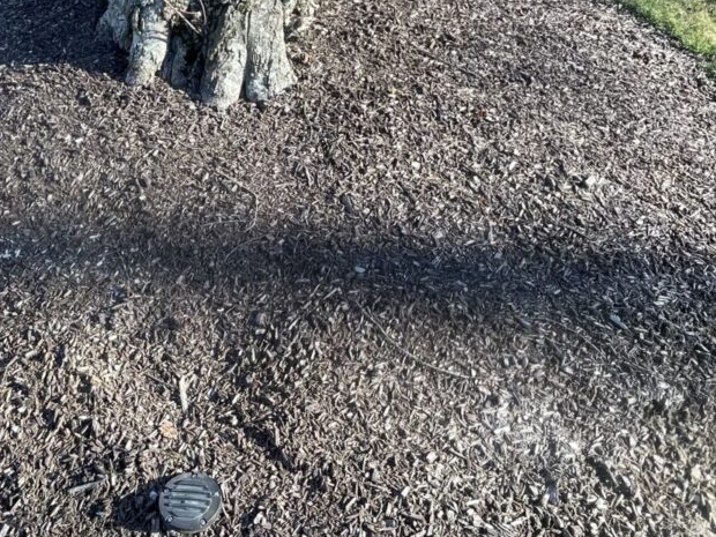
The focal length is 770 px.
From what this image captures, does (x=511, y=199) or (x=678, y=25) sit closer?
(x=511, y=199)

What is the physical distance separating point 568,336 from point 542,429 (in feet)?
1.22

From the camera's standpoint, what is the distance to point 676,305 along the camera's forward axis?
286 cm

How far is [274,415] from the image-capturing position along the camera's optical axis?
2.37 m

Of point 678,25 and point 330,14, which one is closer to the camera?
point 330,14

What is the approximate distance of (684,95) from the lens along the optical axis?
12.9 ft

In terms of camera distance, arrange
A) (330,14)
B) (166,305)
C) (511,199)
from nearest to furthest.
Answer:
1. (166,305)
2. (511,199)
3. (330,14)

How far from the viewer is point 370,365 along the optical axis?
251 centimetres

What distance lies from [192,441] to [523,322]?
116 centimetres

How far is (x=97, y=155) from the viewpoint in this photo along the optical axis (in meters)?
2.89

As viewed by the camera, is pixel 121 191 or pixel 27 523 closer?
pixel 27 523

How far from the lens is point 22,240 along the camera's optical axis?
268cm

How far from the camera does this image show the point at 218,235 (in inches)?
108

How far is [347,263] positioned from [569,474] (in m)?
0.97

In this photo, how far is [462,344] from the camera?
2596 millimetres

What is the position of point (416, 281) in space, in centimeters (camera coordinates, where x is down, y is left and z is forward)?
(4, -18, 273)

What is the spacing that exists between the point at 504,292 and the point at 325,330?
0.64 m

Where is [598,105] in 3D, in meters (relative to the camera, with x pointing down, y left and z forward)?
(-0.73, -1.04, 3.63)

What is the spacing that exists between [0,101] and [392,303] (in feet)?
6.07

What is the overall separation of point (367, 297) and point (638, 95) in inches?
75.2

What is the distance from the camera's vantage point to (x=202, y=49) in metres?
3.17

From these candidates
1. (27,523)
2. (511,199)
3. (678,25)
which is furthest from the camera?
(678,25)

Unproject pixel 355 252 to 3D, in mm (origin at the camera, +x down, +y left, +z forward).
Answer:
(-60, 26, 2779)
